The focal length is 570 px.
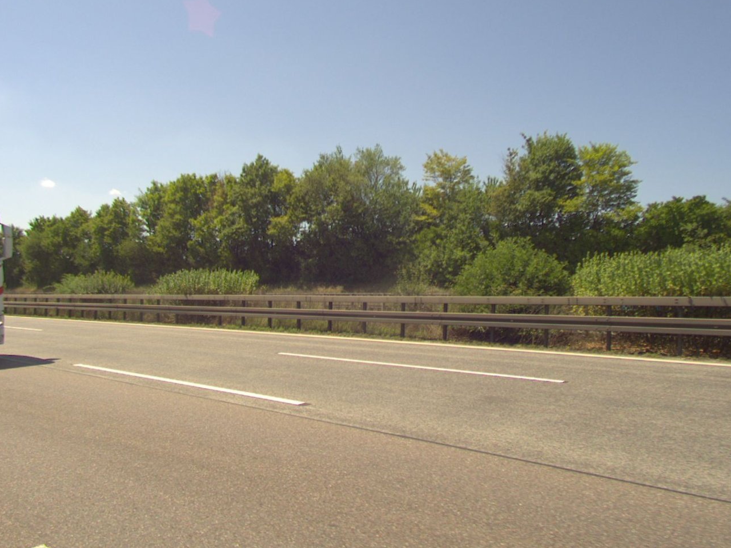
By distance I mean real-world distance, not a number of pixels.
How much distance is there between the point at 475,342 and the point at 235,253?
1983 inches

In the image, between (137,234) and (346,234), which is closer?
(346,234)

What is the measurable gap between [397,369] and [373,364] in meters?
0.83

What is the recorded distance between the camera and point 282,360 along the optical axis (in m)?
11.3

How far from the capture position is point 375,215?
46834mm

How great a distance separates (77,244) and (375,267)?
4870 centimetres

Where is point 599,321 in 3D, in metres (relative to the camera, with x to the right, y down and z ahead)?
(4.96, 0.98, 12.59)

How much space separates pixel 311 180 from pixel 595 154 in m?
21.8

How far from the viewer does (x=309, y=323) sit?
18.6m

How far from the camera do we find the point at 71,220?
76173 mm

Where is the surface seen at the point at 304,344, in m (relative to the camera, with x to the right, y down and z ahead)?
(-1.59, 1.75, 14.48)

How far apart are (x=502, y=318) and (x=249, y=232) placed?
43.2 m

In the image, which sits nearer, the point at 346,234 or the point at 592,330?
the point at 592,330

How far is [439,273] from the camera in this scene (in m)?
42.9

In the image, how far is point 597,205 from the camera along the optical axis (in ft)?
124

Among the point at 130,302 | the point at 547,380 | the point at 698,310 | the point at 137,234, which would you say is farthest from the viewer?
the point at 137,234

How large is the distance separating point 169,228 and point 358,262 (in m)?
26.0

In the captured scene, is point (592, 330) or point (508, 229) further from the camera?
point (508, 229)

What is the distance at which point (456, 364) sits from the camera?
10.9 m

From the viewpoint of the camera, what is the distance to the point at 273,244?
59.6m

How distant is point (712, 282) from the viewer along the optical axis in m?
11.7

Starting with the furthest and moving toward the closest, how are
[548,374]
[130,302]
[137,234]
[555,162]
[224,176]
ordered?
[137,234]
[224,176]
[555,162]
[130,302]
[548,374]

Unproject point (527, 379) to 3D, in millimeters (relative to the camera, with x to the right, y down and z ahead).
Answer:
(2439, 1569, 8881)
